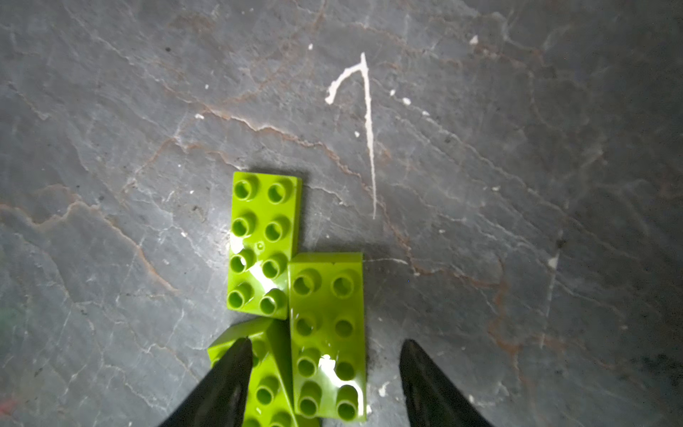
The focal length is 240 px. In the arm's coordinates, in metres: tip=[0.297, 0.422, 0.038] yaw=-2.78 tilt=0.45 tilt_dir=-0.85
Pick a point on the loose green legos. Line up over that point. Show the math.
Loose green legos: pixel (327, 333)
Going straight down, the gripper lands at: (327, 341)
Error right in the image ≈ 0.000 m
Error up in the image ≈ 0.003 m
Image right, in the arm's axes = (cos(yaw), sin(yaw)) = (cos(-2.78), sin(-2.78)) = (-0.935, -0.354)
Image up, in the arm's axes = (-sin(yaw), cos(yaw)) = (0.354, -0.935)
Move = error right · image right + error up · image up = 0.000 · (-0.935, -0.354) + 0.003 · (0.354, -0.935) = (0.001, -0.003) m
Target = tip + move = (0.297, 0.422) + (0.001, -0.003) = (0.298, 0.419) m
Distance to move = √(0.001² + (-0.003)²) = 0.003 m
Lined up already (within 0.02 m)? 0.003 < 0.02, so yes
